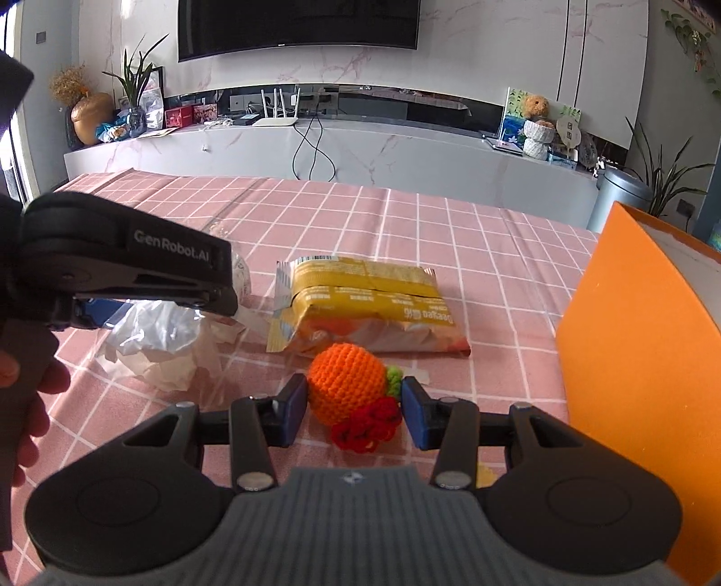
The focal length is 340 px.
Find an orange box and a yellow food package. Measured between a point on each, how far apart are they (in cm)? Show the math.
Orange box: pixel (636, 336), depth: about 12.1 cm
Yellow food package: pixel (329, 299), depth: about 19.0 cm
Offset across the image: about 15.2 cm
Depth offset = 19.0 - 12.1 = 6.9 cm
Distance = sqrt(offset across the image^2 + depth offset^2) = sqrt(15.2^2 + 6.9^2) = 16.7 cm
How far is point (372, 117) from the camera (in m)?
1.443
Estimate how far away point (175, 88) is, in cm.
144.9
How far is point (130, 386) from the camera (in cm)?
17.7
